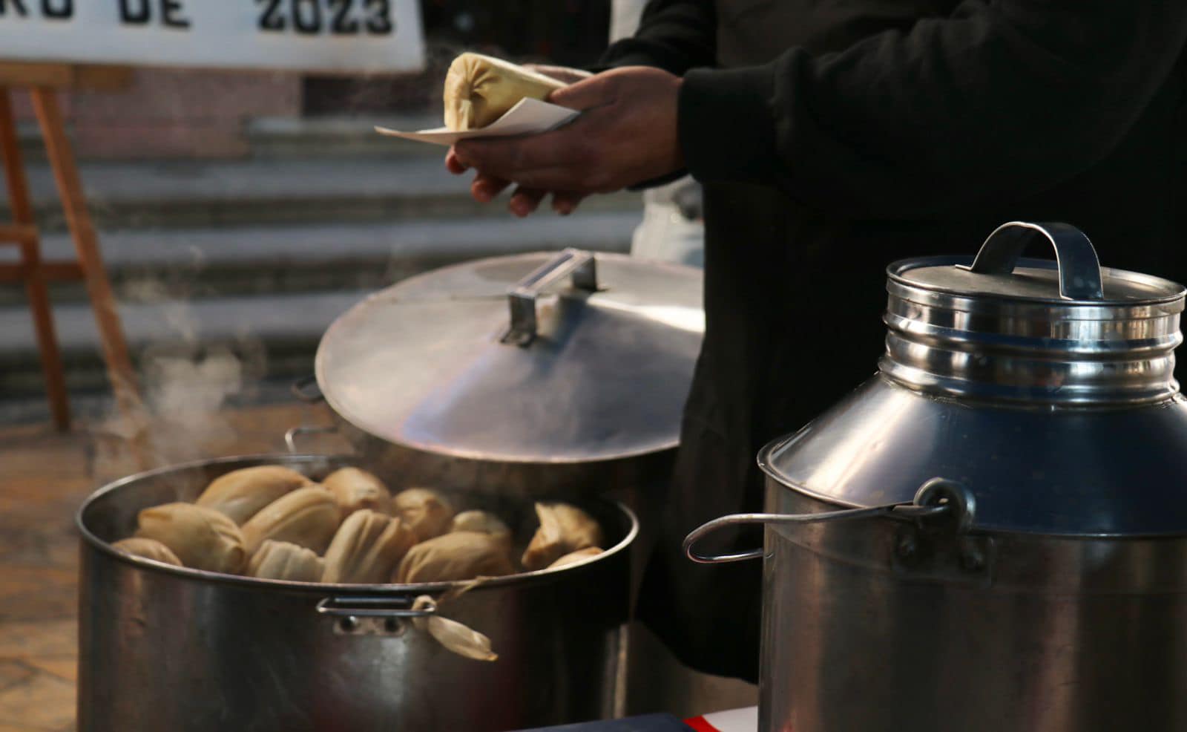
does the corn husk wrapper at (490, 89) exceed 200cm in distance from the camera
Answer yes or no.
no
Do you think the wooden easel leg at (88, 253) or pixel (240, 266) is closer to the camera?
The wooden easel leg at (88, 253) is nearer.
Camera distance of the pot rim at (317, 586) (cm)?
I'd estimate 154.2cm.
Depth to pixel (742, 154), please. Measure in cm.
Roughly 155.6cm from the viewpoint.
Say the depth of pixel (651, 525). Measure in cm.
Approximately 192.4cm.
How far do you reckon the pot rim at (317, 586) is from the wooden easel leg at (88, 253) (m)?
That's roughly 2.428m.
